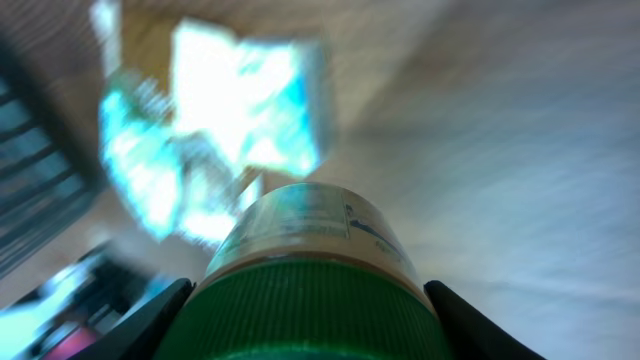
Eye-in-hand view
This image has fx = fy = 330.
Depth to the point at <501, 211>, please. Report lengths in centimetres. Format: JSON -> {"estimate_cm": 17.1}
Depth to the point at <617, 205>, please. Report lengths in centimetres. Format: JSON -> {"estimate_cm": 13.9}
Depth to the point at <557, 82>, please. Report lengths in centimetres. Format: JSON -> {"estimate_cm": 12.6}
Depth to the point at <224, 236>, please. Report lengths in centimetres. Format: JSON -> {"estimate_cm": 29.5}
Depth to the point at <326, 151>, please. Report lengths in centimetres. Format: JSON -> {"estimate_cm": 20.7}
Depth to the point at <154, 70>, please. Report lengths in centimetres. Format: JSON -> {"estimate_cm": 21.2}
